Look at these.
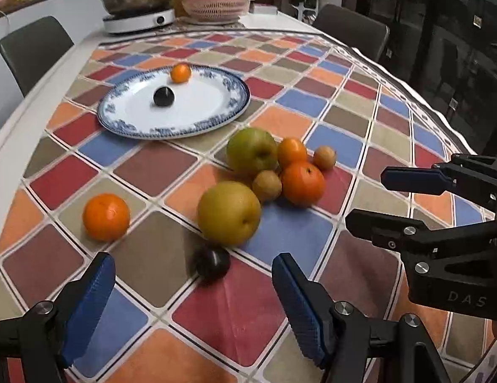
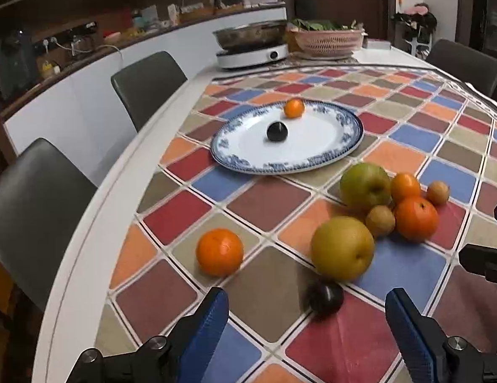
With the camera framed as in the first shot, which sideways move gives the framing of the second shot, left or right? Left.
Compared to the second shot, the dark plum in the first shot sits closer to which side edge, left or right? Left.
